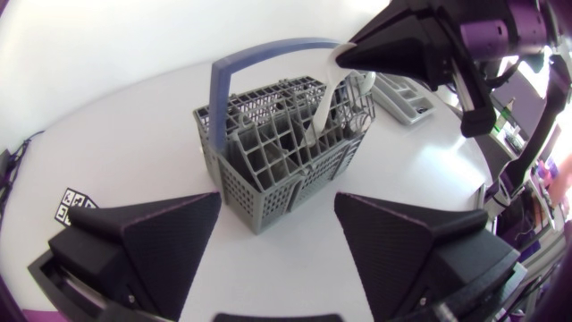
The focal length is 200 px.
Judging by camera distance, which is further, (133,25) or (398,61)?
(133,25)

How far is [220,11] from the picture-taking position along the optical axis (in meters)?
0.532

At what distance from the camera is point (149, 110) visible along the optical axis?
1.357ft

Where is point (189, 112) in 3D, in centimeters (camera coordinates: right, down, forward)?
(-19.8, -7.6, 42.4)

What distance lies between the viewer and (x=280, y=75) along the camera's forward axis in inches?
23.59

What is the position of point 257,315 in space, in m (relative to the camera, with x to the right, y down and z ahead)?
(-0.024, 0.203, 0.180)

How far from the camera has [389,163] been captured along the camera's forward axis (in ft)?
1.271

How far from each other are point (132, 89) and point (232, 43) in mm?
376

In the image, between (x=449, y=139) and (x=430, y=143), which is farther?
(x=449, y=139)

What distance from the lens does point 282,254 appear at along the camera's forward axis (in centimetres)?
24.3

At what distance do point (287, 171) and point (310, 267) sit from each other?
5.53 inches

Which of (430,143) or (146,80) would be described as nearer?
(430,143)

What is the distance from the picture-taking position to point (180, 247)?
0.065m

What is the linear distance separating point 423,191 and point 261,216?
0.345m

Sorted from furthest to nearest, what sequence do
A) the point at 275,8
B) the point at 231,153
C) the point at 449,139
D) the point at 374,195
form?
the point at 275,8, the point at 449,139, the point at 374,195, the point at 231,153

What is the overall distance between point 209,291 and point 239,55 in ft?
0.866

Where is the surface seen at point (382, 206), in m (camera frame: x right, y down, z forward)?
(0.037, 0.021, 0.063)

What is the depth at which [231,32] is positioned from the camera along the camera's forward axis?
2.009ft

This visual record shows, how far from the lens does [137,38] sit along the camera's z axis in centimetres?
41.8

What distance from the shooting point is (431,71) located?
0.095 meters

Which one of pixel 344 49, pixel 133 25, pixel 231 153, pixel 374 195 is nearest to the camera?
pixel 344 49

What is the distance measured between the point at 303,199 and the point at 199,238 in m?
0.231

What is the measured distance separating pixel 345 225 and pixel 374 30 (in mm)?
135
